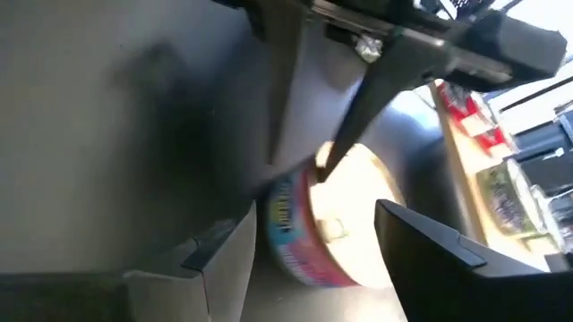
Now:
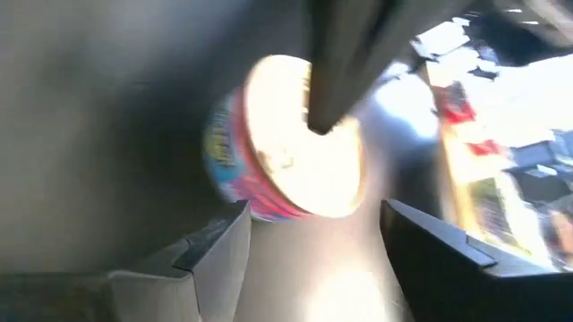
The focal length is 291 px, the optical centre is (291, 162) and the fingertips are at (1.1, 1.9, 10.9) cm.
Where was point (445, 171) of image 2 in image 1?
[456, 165]
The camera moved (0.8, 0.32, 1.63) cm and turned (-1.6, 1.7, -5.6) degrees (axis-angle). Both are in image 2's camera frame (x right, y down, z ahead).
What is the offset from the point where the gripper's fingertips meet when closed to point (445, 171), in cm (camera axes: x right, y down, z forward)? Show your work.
In image 1: (456, 165)
Lens distortion: small
Without the rotation = (456, 165) rotated by (1.6, -1.7, 5.6) degrees = (444, 172)
Shift in x = 444 - 445 = -1 px, too small to triangulate
Estimated depth: about 32.0 cm
Right of the camera: about 17.1 cm
Down from the camera: about 1.0 cm
From the fingertips = (right, down, depth) - fingertips = (17.1, 1.0, 32.0) - (1.1, 1.9, 10.9) = (16.0, -0.9, 21.1) cm
Between the fingers? no
